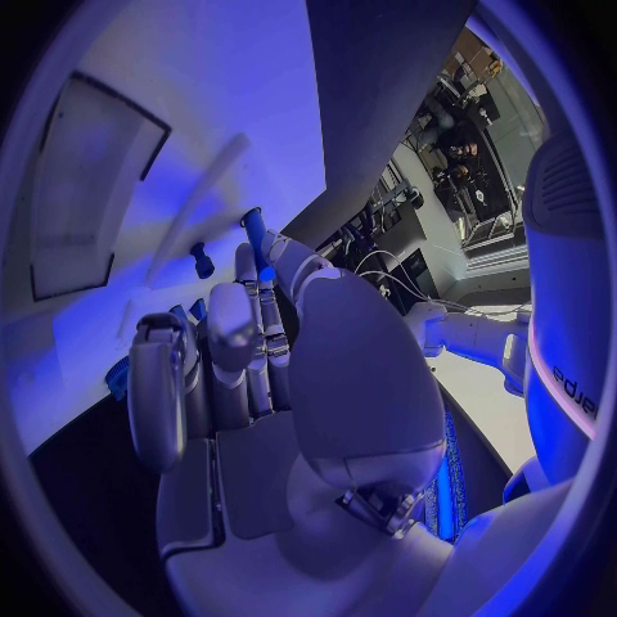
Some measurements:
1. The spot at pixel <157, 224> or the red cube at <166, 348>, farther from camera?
not in view
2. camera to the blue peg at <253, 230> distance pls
about 127 mm
